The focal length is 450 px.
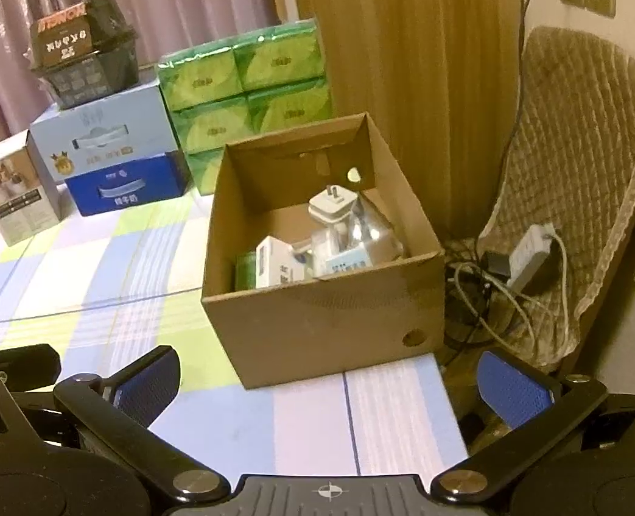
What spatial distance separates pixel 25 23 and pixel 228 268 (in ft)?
5.312

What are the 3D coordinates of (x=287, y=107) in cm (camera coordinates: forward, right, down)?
(69.6, -4.9, -23.8)

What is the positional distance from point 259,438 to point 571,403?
37.8 centimetres

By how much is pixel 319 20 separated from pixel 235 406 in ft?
2.375

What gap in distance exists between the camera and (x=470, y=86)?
941 millimetres

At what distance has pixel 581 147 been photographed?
0.695 m

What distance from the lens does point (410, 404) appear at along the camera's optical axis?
40.9 centimetres

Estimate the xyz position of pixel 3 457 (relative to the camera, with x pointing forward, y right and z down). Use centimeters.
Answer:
(5.3, -4.9, 3.1)

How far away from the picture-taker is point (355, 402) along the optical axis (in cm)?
42.2

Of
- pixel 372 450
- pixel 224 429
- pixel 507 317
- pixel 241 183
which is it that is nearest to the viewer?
pixel 372 450

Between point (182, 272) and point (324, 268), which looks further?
point (182, 272)

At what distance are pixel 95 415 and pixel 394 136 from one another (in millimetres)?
992

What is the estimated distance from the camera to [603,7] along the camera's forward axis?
0.582 m

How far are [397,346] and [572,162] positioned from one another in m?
0.552

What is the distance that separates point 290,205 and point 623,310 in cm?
68.0

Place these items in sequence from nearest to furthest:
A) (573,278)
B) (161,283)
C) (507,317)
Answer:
(161,283) → (573,278) → (507,317)

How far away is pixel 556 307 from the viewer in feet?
2.675

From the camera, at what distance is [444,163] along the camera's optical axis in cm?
105.4

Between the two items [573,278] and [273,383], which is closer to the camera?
[273,383]

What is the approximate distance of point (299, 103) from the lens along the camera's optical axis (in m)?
0.692

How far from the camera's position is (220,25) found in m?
1.488

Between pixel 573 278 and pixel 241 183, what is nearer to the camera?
pixel 241 183

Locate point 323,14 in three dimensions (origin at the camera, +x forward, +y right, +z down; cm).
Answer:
(80.5, 1.0, -47.7)
